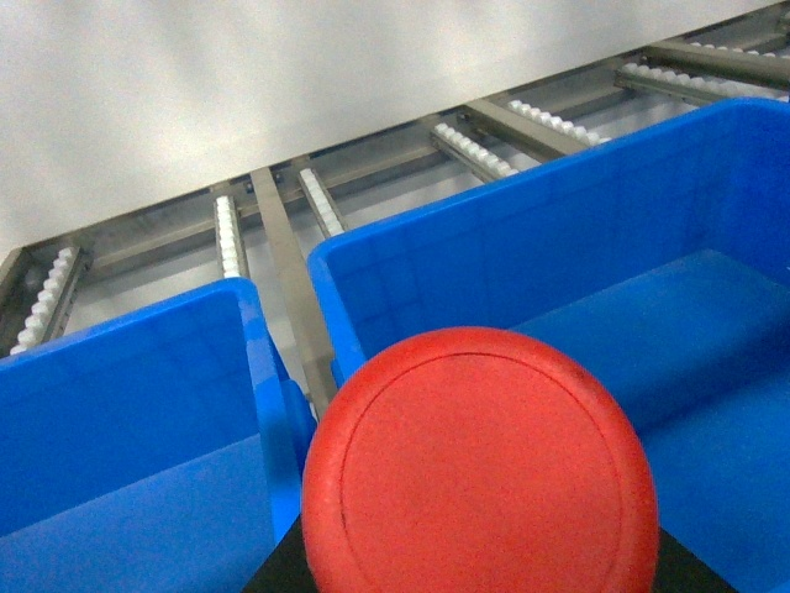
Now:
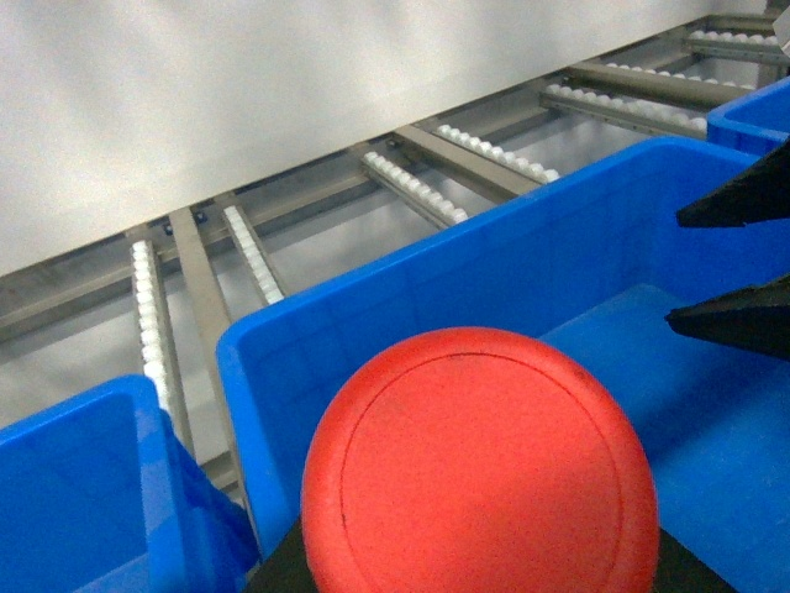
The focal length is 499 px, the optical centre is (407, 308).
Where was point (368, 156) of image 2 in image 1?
[438, 127]
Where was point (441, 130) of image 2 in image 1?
[512, 105]
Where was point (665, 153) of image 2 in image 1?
[743, 114]
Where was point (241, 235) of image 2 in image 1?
[315, 194]
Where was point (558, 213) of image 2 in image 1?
[628, 166]
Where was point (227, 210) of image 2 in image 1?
[303, 172]
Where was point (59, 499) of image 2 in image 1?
[168, 382]
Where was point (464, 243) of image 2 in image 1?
[535, 187]
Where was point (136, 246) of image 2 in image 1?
[219, 200]
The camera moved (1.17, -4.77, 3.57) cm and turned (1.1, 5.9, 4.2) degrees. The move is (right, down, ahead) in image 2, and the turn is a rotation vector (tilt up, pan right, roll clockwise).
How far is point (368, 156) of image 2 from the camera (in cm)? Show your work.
In image 1: (438, 127)
Lens distortion: small
With the camera's turn undone = (438, 127) rotated by (-1.1, -5.9, -4.2) degrees = (374, 138)
Disparity in y = 138 - 156 = -18 px
Pixels from centre = 138 - 308 = -170 px
Depth = (focal length · move down - pixels from centre · move ahead) / disparity = (499 · (-4.77) - (-170) · 3.57) / (-18) = (-2380.23 - (-606.9)) / (-18) = -1773.33 / (-18) = 98.5 cm
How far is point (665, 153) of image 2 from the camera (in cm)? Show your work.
In image 1: (743, 114)
Lens distortion: small
With the camera's turn undone = (743, 114) rotated by (-1.1, -5.9, -4.2) degrees = (657, 115)
Disparity in y = 115 - 153 = -38 px
Pixels from centre = 115 - 308 = -193 px
Depth = (focal length · move down - pixels from centre · move ahead) / disparity = (499 · (-4.77) - (-193) · 3.57) / (-38) = (-2380.23 - (-689.01)) / (-38) = -1691.22 / (-38) = 44.5 cm
